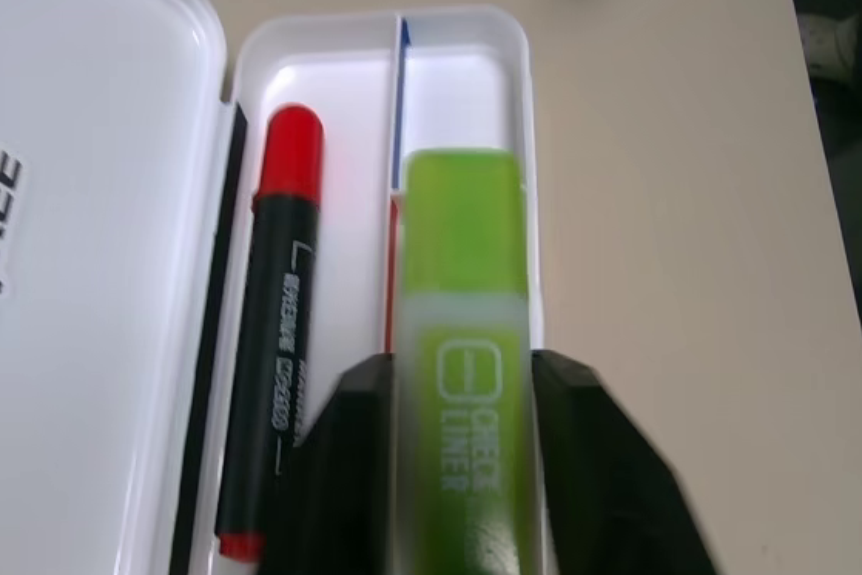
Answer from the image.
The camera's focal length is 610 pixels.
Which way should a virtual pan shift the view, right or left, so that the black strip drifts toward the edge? right
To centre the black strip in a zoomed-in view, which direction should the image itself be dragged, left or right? right
